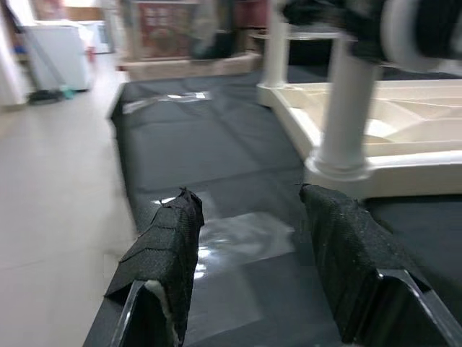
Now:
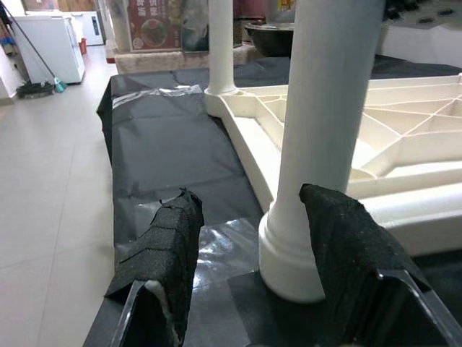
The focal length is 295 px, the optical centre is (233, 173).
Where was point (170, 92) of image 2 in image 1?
[180, 98]
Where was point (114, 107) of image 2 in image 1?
[126, 112]
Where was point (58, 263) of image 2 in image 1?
[65, 265]
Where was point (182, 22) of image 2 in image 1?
[189, 32]
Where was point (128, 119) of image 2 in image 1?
[141, 123]
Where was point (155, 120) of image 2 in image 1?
[167, 124]
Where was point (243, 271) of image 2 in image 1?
[255, 260]
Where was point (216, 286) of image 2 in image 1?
[230, 272]
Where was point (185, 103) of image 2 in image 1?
[196, 109]
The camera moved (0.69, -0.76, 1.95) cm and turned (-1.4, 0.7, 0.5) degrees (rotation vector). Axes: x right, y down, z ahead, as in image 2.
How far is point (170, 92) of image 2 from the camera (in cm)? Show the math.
Match in image 1: (180, 98)
Lens distortion: small
Corrected for the turn = (180, 98) rotated by (1.4, -0.7, -0.5) degrees = (175, 91)
Parallax in x = 175 - 170 = 5 px, too small to triangulate
Depth ~ 56.6 cm
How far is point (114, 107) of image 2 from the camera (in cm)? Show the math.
Match in image 1: (126, 112)
Lens distortion: small
Corrected for the turn = (126, 112) rotated by (1.4, -0.7, -0.5) degrees = (121, 105)
Parallax in x = 121 - 114 = 7 px, too small to triangulate
Depth ~ 51.0 cm
